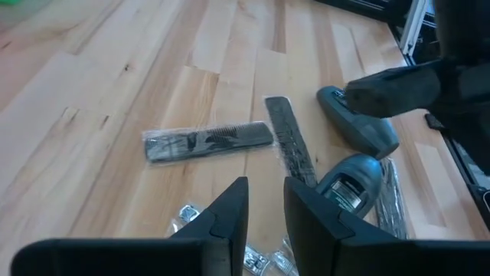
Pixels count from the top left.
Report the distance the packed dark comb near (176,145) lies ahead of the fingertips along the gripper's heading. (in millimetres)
123 millimeters.
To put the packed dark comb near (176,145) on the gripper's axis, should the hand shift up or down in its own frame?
Down.
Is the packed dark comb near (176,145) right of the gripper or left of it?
Left.
